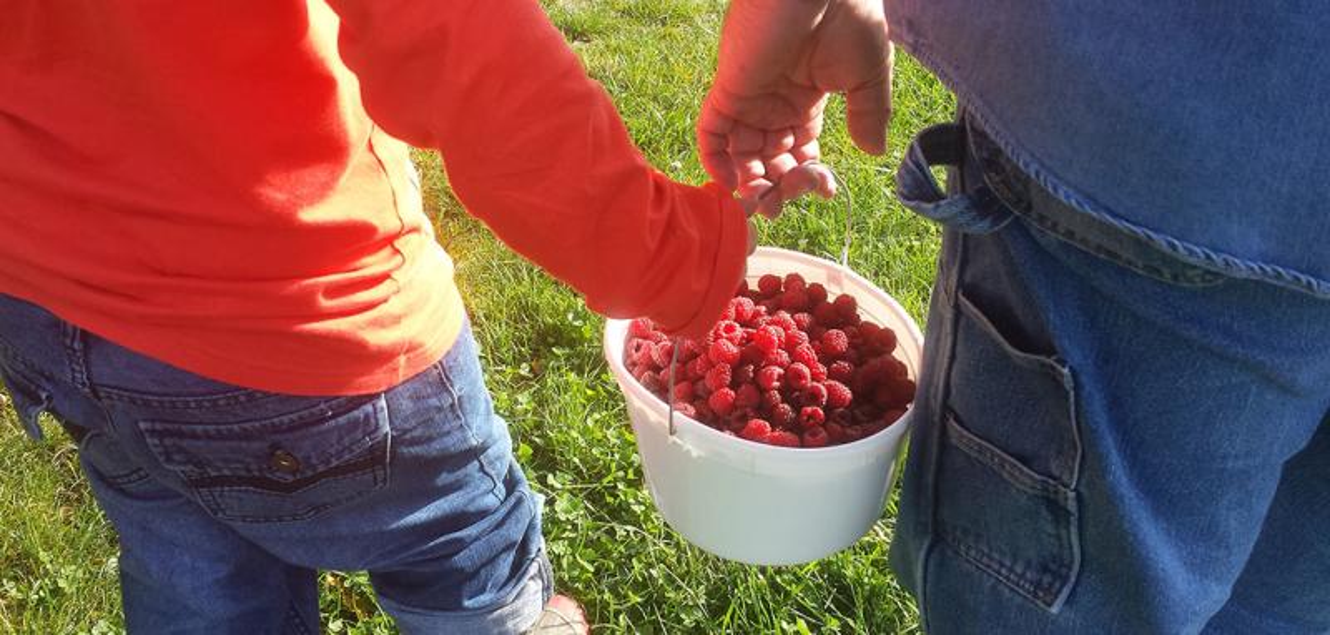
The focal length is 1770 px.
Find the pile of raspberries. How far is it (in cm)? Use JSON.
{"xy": [782, 366], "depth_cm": 117.2}
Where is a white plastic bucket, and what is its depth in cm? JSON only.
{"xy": [758, 474], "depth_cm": 111.8}
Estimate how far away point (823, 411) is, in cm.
116.0
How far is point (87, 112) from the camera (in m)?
0.94
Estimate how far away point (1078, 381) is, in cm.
93.7
